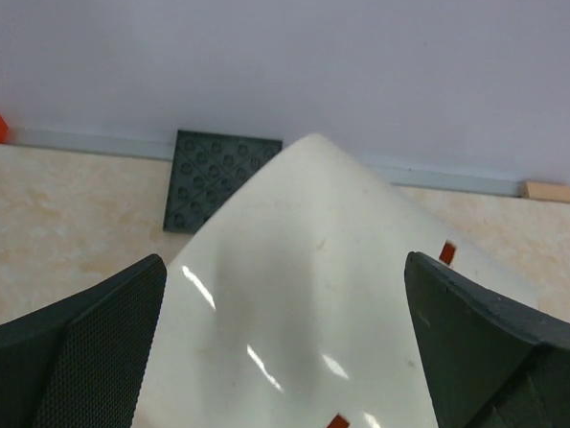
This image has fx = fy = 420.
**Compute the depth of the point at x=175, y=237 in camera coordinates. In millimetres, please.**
The depth is 457mm.

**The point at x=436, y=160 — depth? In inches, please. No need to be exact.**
21in from the camera.

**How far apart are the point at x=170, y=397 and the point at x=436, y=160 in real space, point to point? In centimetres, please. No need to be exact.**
roughly 46cm

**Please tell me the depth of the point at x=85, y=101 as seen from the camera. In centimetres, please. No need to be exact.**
Close to 45cm.

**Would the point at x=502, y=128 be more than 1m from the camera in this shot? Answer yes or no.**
no

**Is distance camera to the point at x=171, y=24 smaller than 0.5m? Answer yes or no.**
yes

